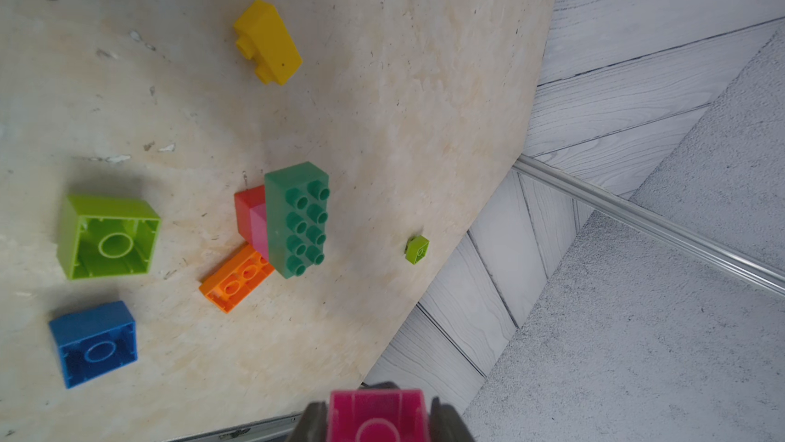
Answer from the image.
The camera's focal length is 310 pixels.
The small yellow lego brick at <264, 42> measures 0.026 meters across.
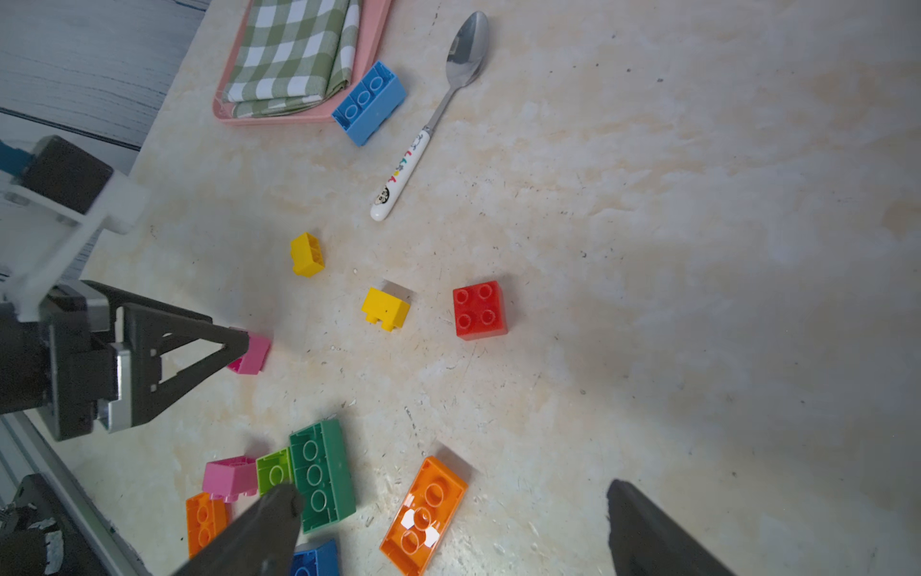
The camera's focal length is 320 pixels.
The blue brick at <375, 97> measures 0.041 meters across.
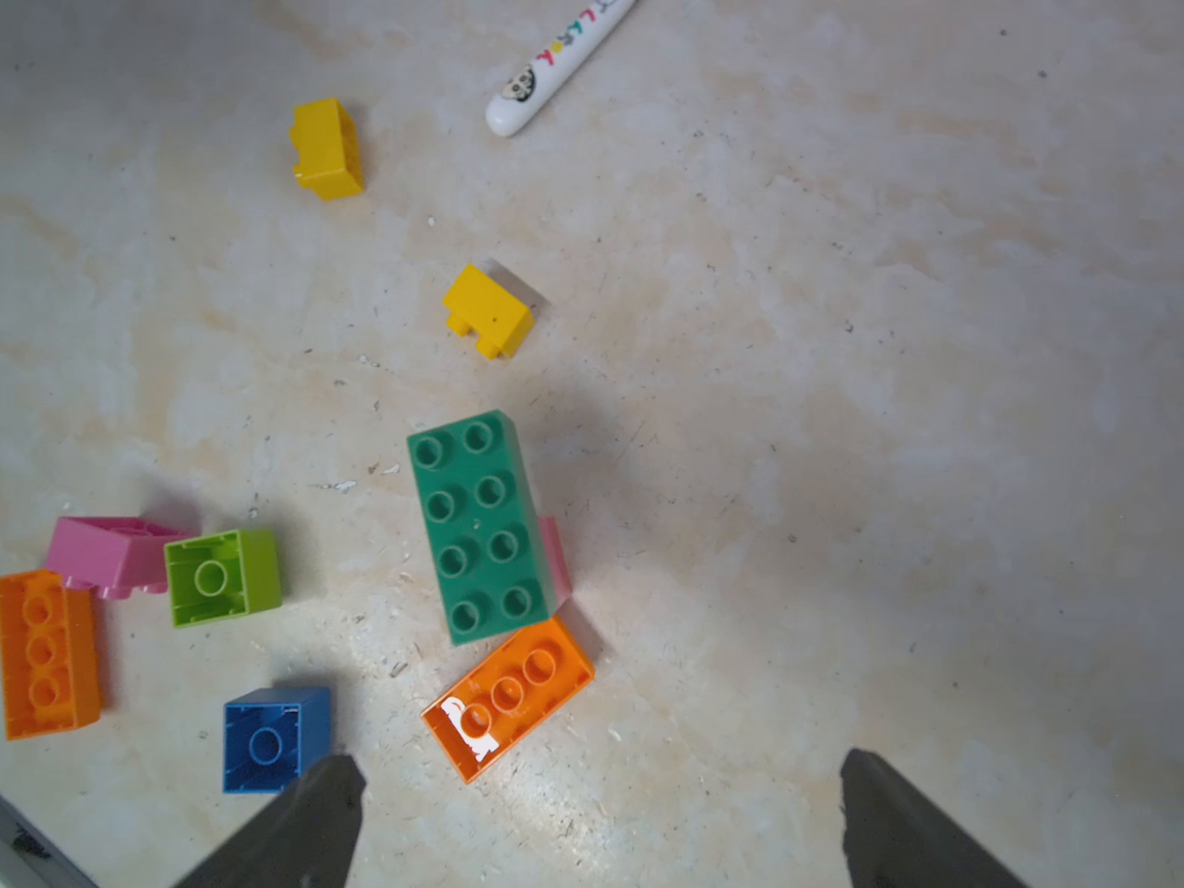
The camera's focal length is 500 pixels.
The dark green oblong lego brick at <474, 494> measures 0.034 meters across.
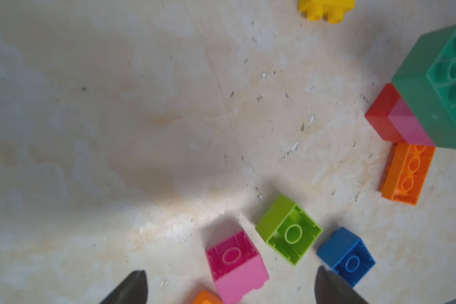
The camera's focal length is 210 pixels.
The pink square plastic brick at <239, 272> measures 0.031 meters across.
